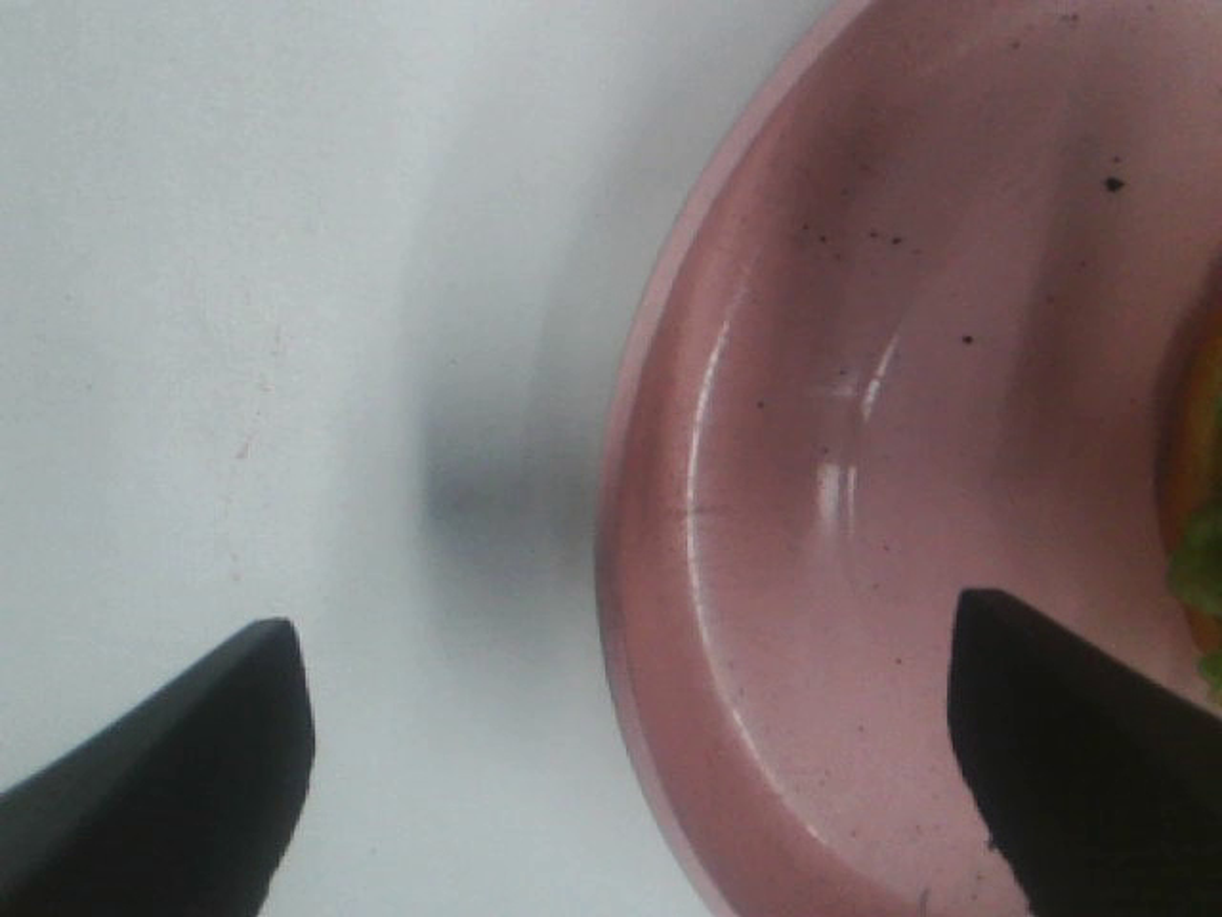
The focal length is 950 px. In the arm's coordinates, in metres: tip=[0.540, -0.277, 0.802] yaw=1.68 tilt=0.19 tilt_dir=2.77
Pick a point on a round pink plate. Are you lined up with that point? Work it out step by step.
Round pink plate: pixel (930, 281)
Where the gripper would land: (597, 615)
Error right in the picture ~ 0.050 m
Error up in the picture ~ 0.048 m
Picture right, in the arm's axes = (cos(yaw), sin(yaw)) = (cos(1.68), sin(1.68)) = (-0.109, 0.994)
Picture up, in the arm's axes = (-sin(yaw), cos(yaw)) = (-0.994, -0.109)
Move = error right * picture right + error up * picture up = 0.050 * (-0.109, 0.994) + 0.048 * (-0.994, -0.109) = (-0.053, 0.044) m
New position = tip + move = (0.540, -0.277) + (-0.053, 0.044) = (0.487, -0.233) m
Distance to move = sqrt((-0.053)**2 + 0.044**2) = 0.069 m
Lined up (within 0.02 m)? 0.069 >= 0.02, so no
